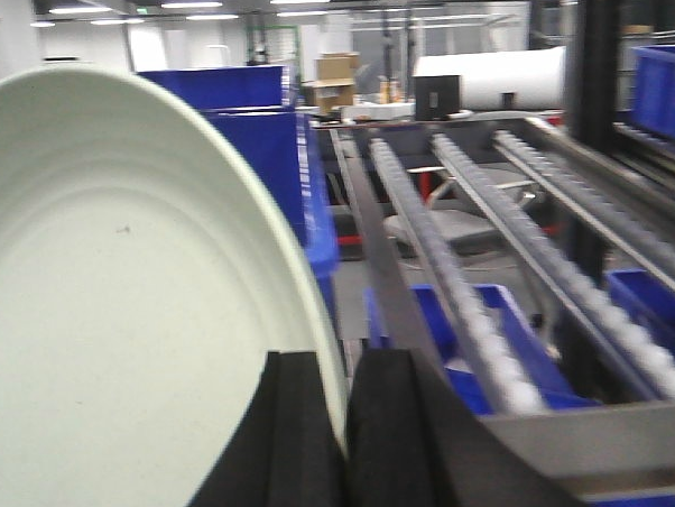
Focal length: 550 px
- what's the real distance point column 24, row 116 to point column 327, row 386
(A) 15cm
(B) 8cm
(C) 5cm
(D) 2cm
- A
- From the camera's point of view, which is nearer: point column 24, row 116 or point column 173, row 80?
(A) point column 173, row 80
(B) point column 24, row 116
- B
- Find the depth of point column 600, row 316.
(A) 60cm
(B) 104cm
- A
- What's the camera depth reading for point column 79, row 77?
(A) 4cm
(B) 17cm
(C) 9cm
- B
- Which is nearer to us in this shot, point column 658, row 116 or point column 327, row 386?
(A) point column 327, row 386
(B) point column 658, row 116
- A
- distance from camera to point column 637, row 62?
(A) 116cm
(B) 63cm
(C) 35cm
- A
